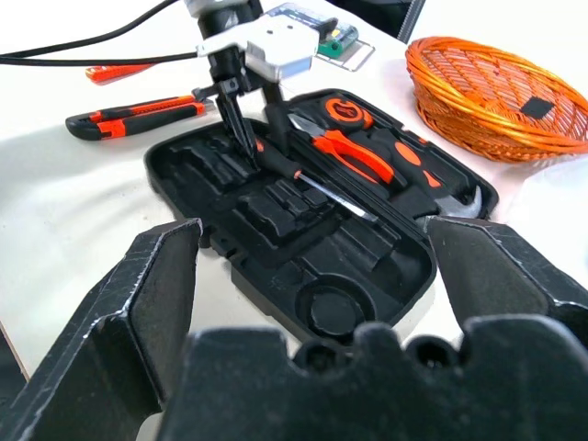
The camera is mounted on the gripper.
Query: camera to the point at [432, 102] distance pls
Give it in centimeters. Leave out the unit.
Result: 43.8
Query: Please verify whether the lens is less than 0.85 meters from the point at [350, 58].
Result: yes
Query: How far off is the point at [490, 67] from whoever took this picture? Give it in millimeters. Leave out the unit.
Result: 554
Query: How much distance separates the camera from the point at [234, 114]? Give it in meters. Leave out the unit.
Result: 0.317
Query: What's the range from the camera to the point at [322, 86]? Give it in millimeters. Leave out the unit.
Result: 524
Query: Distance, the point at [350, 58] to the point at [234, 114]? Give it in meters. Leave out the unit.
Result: 0.367
